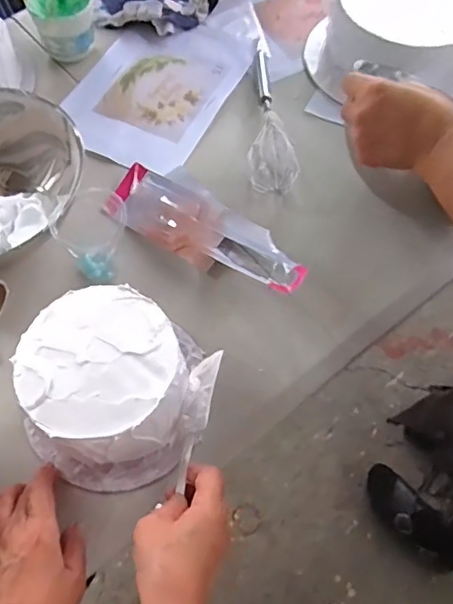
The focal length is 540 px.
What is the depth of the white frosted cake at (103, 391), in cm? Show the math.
Endpoints: (115, 284), (115, 494)
Actual size ≈ 20.6 cm
Size in the image = 494 - 284 = 210 px
Distance = focal length · actual size / size in the image = 540 · 20.6 / 210 = 53.0 cm
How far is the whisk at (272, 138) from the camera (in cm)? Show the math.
Endpoints: (260, 39), (277, 196)
Actual size ≈ 21.0 cm
Size in the image = √((277 - 260)² + (196 - 39)²) = 158 px
Distance = focal length · actual size / size in the image = 540 · 21.0 / 158 = 71.8 cm
